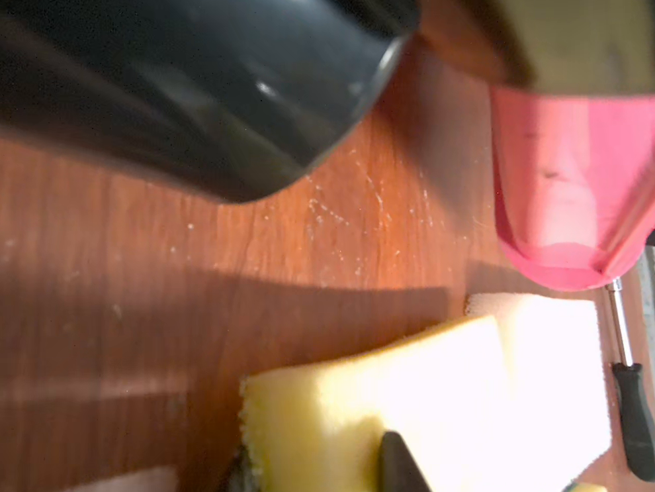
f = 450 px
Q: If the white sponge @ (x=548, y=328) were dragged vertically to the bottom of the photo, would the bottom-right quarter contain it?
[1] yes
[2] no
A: 1
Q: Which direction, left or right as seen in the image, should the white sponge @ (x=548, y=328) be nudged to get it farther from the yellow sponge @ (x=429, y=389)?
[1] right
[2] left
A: 1
